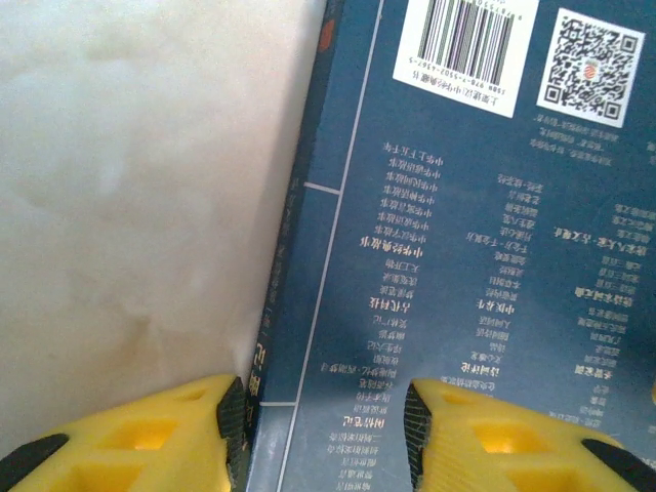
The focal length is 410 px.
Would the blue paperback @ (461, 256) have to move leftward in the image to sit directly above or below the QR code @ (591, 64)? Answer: No
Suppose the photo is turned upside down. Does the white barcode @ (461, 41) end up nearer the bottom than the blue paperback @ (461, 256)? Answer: Yes
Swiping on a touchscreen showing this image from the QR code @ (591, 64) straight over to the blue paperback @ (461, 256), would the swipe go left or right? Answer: Left
